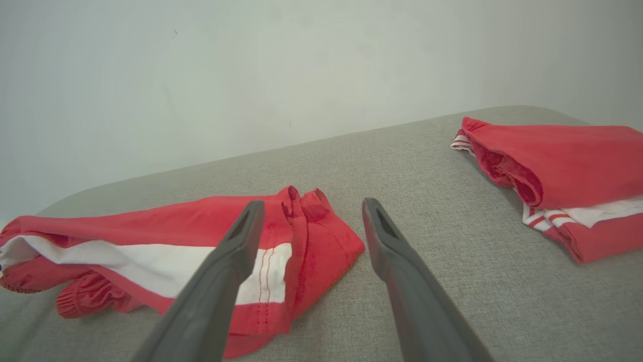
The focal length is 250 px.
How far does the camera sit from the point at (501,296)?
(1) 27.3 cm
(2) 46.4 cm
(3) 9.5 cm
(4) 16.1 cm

4

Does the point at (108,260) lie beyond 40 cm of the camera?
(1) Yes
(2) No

2

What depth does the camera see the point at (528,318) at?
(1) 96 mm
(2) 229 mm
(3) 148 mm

3

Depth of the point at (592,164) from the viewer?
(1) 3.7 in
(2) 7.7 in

2

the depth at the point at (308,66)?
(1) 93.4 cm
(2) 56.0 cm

2

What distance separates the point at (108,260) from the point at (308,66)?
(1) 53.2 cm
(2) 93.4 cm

1

